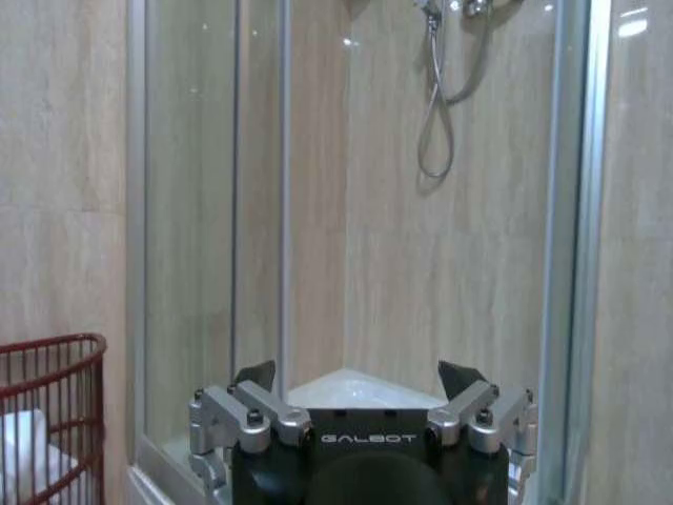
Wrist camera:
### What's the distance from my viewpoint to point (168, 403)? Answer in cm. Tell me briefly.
Looks like 75.7 centimetres.

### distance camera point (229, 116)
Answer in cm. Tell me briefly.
Estimated at 59.5 centimetres.

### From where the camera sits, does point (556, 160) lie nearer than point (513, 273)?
Yes

